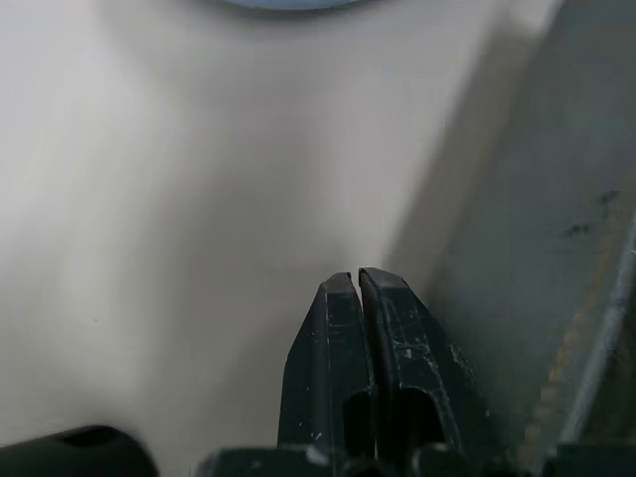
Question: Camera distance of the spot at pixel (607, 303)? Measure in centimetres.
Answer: 6.5 centimetres or so.

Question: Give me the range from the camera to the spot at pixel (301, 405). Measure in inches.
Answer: Estimated at 2.4 inches.

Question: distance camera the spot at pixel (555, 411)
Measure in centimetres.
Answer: 6.0 centimetres or so.

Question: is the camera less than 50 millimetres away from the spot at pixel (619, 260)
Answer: no

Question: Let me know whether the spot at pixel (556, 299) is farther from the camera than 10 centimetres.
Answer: no

